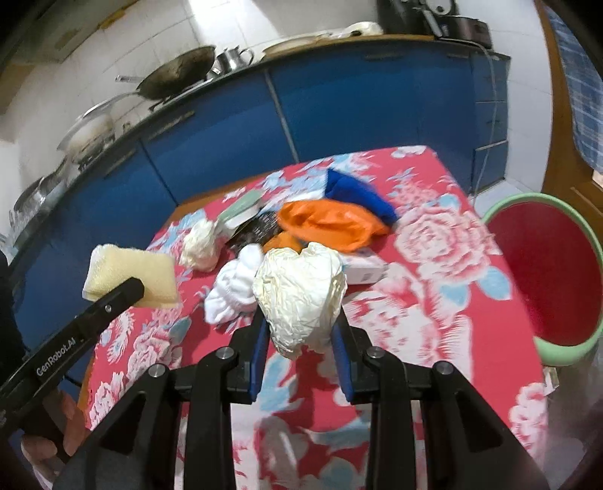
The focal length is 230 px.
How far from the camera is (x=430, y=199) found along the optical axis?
0.251 metres

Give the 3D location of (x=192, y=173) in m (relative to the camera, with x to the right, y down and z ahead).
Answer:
(-0.303, -0.215, 0.578)

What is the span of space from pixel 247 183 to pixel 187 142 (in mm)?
256

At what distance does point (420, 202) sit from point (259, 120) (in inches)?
19.14

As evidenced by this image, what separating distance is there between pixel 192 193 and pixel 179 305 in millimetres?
455

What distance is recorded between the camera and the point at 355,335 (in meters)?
0.090

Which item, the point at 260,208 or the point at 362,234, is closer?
the point at 362,234

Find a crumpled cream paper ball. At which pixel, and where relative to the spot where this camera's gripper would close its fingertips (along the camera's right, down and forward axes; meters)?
(299, 290), offset (-0.001, -0.020, -0.038)

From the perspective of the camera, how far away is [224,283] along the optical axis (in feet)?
0.655

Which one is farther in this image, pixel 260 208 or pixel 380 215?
pixel 260 208

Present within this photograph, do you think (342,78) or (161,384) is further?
(342,78)

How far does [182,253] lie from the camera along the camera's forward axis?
0.270m

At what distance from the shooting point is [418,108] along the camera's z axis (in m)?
0.620

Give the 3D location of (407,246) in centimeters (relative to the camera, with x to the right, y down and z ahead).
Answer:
(10.7, -0.3, 21.4)

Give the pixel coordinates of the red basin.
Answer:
[547, 271]

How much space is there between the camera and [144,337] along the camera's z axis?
23.6 cm

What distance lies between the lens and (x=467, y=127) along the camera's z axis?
70.2cm

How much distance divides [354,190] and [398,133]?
2.032 ft

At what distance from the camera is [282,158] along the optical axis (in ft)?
2.074
